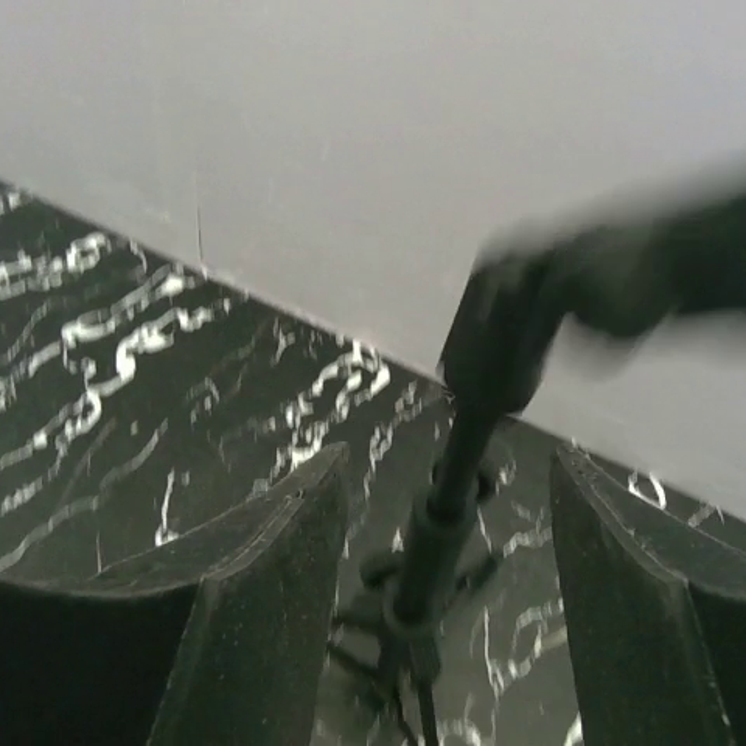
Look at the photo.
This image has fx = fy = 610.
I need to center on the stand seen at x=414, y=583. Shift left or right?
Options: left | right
left

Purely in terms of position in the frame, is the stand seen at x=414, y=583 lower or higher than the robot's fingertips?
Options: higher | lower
lower

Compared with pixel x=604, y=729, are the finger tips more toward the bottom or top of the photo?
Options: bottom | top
top

